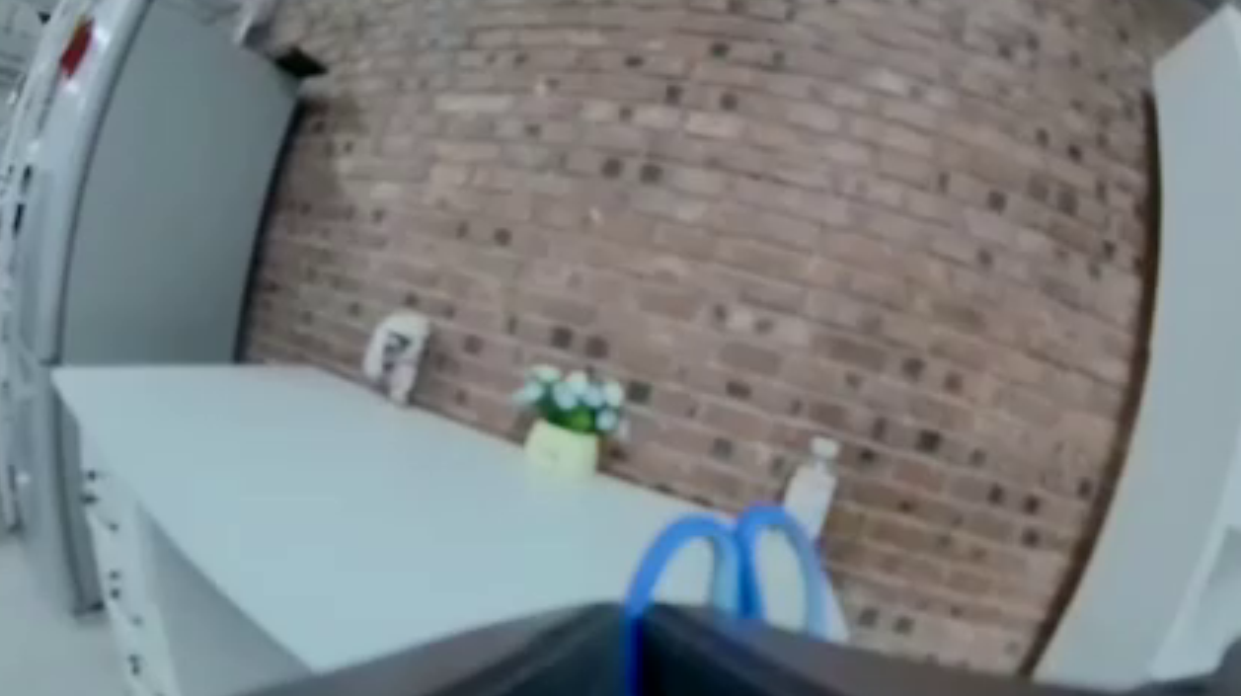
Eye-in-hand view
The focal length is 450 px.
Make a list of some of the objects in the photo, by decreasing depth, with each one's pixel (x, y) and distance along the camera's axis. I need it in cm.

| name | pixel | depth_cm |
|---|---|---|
| potted flower plant | [576, 410] | 72.6 |
| white bottle | [810, 493] | 66.3 |

